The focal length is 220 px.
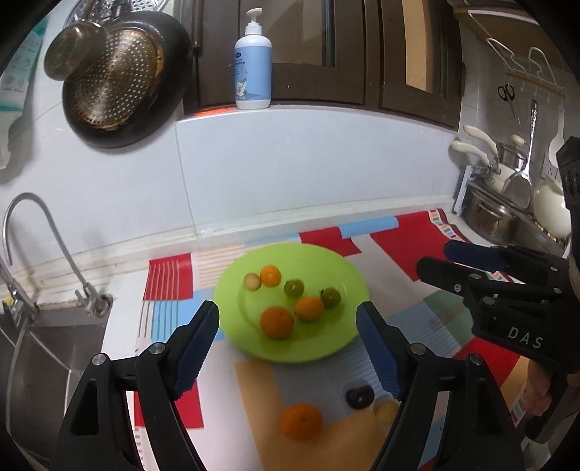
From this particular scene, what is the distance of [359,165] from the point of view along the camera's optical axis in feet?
1.313

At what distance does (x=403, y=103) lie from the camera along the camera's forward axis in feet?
1.323

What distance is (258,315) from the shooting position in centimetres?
28.7

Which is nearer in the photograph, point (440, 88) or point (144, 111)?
point (144, 111)

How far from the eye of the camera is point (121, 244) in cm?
33.9

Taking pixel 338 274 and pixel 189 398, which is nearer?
pixel 189 398

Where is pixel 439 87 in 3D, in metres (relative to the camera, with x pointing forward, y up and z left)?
(0.396, 0.448, -0.431)

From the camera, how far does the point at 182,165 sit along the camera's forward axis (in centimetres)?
30.7

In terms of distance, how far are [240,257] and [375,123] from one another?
35.1 cm

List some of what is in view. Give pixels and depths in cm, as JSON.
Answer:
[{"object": "largest orange", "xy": [276, 321], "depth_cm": 24.6}, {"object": "green plate", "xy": [337, 268], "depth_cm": 34.8}, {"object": "loose orange", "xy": [301, 421], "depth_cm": 15.4}, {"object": "blurred yellow fruit", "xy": [386, 410], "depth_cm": 16.2}, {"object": "smaller orange fruit", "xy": [309, 308], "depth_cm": 26.9}, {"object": "dark plum-like fruit", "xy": [359, 397], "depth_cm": 17.8}]

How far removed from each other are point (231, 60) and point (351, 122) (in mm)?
243

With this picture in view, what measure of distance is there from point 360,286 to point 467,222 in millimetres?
494

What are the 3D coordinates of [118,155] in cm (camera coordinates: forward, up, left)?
(25.6, 14.3, 26.7)

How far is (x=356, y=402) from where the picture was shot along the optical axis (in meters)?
0.175

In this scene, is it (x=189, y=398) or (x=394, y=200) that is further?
(x=394, y=200)

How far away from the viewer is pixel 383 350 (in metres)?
0.075

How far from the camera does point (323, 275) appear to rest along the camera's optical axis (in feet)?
1.139

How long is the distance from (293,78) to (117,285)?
51.2 centimetres
